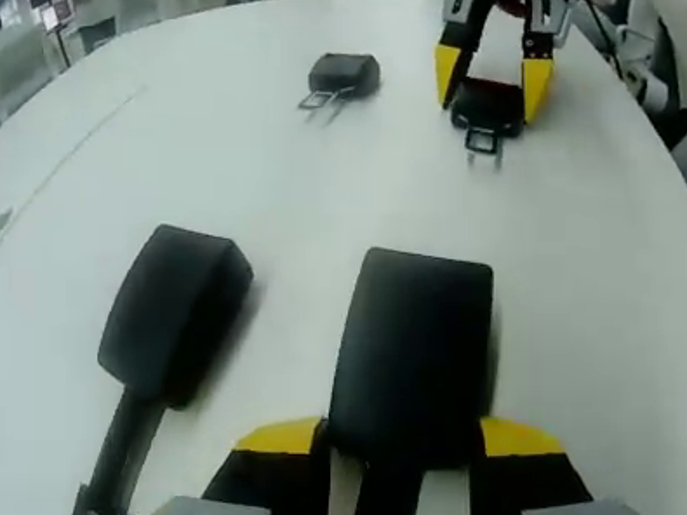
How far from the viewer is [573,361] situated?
0.413 feet

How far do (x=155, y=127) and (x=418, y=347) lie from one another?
312 millimetres

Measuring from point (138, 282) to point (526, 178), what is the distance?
214mm

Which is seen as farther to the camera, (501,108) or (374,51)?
(374,51)

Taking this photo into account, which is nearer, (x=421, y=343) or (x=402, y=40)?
(x=421, y=343)

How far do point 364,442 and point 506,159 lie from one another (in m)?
0.190

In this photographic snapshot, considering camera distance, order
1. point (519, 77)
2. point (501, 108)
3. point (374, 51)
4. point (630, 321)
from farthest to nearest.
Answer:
1. point (374, 51)
2. point (519, 77)
3. point (501, 108)
4. point (630, 321)

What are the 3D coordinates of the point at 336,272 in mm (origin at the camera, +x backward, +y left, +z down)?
(-170, 3, 7)

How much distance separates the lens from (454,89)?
252 millimetres

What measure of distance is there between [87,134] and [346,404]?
0.411 metres

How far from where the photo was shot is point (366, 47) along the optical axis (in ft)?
1.210

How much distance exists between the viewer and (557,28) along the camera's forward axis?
0.194 m

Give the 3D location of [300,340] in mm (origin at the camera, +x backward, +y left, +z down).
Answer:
(-150, 18, 34)

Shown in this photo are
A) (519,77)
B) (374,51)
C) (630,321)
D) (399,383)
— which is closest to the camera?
(399,383)

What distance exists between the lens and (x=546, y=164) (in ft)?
0.678

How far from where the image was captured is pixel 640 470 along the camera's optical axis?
0.293 ft

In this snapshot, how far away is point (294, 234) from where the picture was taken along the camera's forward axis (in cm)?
18.9

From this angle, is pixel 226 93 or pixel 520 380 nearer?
pixel 520 380

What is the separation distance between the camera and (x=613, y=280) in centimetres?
14.6

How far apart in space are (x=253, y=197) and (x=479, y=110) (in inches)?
6.21

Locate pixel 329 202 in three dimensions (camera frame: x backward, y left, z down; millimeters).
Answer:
(-201, 8, -30)

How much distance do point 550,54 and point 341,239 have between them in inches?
7.89

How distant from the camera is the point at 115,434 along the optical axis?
12.3cm
